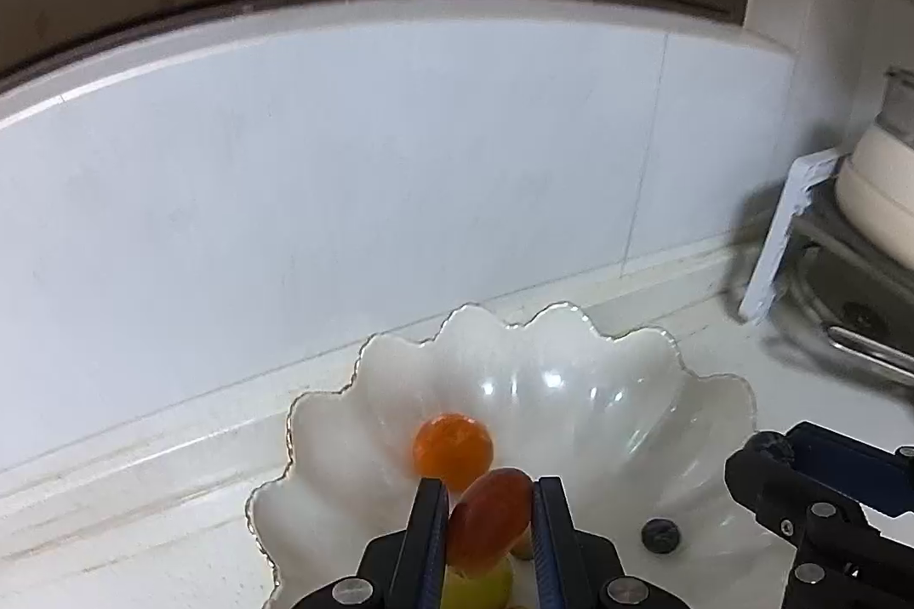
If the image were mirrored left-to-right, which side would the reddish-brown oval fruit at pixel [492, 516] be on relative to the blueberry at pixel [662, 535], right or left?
right
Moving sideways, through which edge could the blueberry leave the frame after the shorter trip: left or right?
right
